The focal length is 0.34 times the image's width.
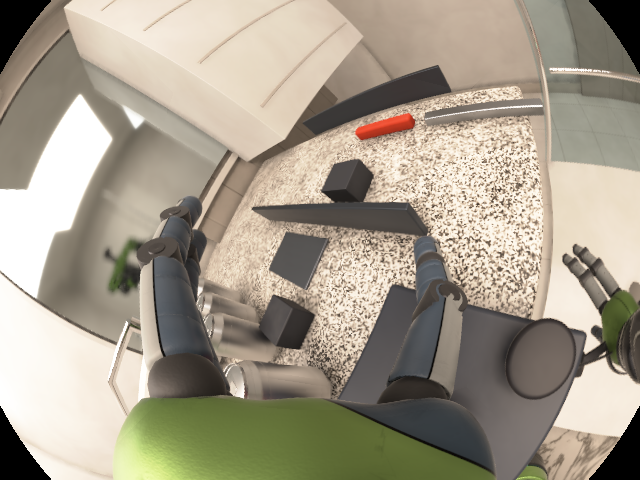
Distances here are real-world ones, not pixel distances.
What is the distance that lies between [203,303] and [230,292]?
132 mm

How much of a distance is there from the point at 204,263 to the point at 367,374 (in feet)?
2.894

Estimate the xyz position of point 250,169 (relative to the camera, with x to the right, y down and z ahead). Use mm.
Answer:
(-304, -308, 882)

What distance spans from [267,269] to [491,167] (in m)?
0.439

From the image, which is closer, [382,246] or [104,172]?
[382,246]

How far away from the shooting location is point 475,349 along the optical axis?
0.363 feet

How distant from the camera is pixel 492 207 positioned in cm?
18.1

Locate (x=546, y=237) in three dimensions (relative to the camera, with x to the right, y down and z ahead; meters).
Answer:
(1.078, -0.012, 0.628)

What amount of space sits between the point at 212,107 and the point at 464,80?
6.089 ft

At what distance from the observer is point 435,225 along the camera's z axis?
22.7cm

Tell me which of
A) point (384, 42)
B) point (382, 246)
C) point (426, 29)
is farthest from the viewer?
point (384, 42)

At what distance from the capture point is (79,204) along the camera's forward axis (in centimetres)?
43.5

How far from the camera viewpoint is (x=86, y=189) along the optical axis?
0.448m

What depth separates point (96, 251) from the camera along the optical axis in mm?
502

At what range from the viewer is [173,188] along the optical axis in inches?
26.88

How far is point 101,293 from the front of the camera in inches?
20.34

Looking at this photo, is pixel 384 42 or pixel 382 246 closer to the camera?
pixel 382 246

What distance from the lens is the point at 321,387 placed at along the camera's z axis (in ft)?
0.674

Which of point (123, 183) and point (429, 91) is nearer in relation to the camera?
point (429, 91)

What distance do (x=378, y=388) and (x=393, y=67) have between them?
2.118 meters

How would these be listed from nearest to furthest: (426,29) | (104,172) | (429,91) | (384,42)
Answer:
(429,91)
(104,172)
(426,29)
(384,42)

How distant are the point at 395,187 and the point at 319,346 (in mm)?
248

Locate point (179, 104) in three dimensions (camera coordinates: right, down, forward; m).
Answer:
(-0.504, -0.486, 0.556)
